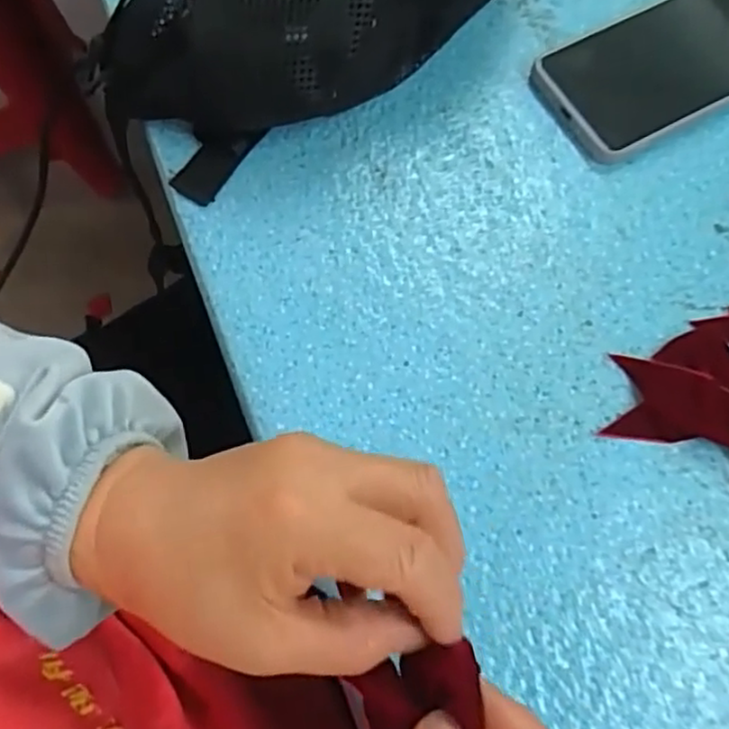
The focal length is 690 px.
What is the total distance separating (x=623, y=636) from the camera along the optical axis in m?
0.31

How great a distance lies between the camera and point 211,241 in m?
0.36

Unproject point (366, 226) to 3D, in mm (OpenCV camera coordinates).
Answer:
(1, -74, 365)

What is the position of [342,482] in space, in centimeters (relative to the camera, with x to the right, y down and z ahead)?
(-0.7, 3.7, 22.3)

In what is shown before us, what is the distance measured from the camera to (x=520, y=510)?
324 millimetres

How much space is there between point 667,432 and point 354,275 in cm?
16.7

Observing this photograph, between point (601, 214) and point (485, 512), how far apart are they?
0.17 meters

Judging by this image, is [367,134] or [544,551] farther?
[367,134]

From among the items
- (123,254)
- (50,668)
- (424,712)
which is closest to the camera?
(424,712)

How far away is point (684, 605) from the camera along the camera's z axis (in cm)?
31.5

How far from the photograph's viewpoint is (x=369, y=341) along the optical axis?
346 millimetres

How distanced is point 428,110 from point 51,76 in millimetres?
679

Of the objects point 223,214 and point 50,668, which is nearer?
point 50,668

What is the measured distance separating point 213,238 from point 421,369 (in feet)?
0.42

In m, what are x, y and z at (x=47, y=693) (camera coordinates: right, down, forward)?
(-0.130, 0.133, 0.290)

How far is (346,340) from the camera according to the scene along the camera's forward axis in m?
0.35

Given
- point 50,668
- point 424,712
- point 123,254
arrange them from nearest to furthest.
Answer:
point 424,712 < point 50,668 < point 123,254

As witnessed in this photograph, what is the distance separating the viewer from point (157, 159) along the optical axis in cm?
36.3

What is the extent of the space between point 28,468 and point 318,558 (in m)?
0.10

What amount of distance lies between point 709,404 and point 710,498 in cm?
4.3

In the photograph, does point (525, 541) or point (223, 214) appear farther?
point (223, 214)

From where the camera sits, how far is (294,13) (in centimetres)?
31.4

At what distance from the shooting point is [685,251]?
0.37m
